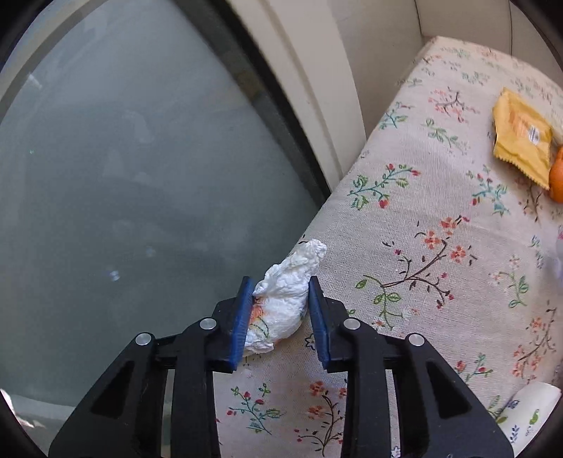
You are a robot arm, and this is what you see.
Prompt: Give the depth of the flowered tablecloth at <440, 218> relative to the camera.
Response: around 4.2 inches

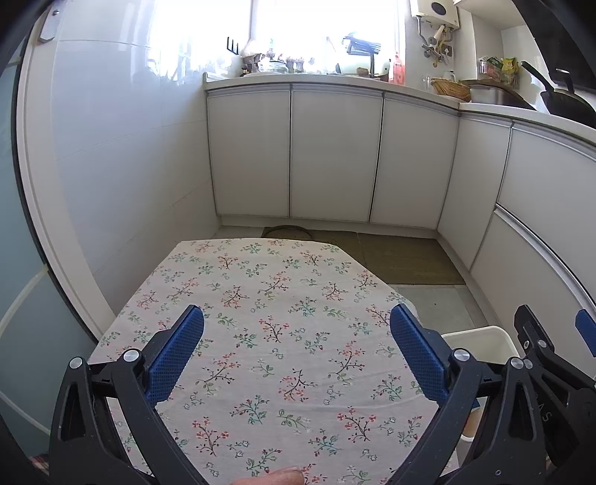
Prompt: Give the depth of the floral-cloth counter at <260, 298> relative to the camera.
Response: around 16.9 inches

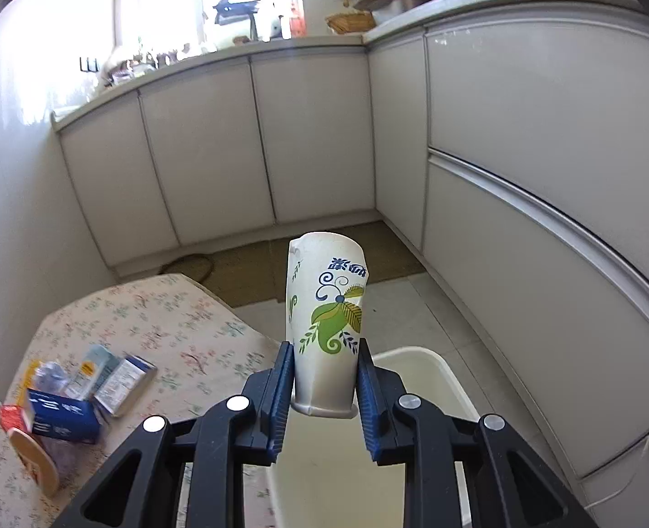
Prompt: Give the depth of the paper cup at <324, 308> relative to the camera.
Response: around 4.1 inches

